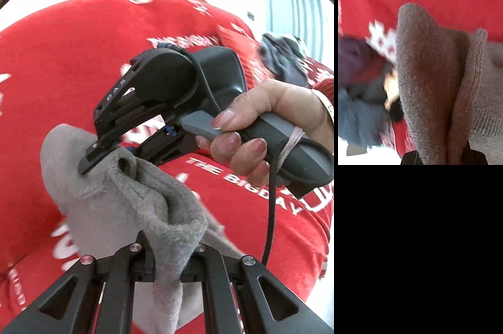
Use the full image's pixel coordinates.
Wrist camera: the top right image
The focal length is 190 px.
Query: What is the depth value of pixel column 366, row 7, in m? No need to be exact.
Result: 0.46 m
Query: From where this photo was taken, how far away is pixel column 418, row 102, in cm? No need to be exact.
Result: 10 cm
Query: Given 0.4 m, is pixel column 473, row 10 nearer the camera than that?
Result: Yes
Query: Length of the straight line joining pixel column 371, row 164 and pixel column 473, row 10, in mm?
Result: 3573 mm
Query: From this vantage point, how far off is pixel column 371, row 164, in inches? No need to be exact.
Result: 128 in
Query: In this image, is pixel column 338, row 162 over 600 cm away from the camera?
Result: No
